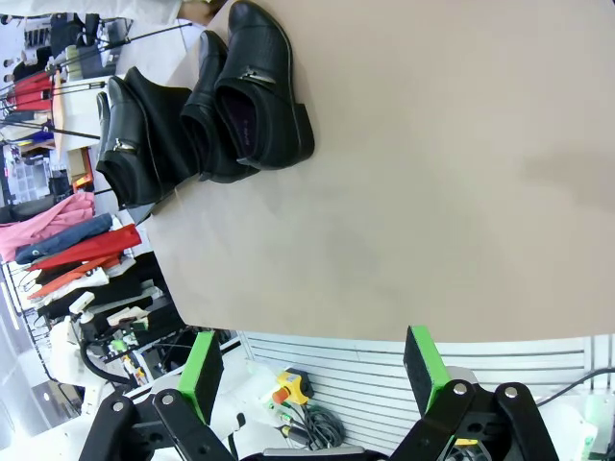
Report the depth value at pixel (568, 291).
28.0 centimeters

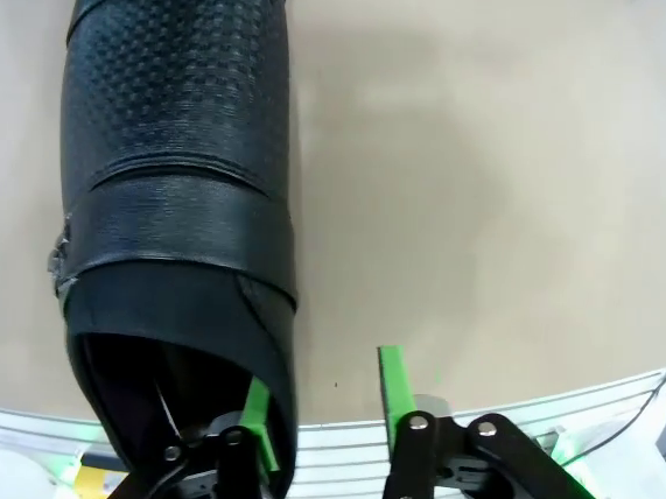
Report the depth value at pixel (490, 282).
20.8 centimeters

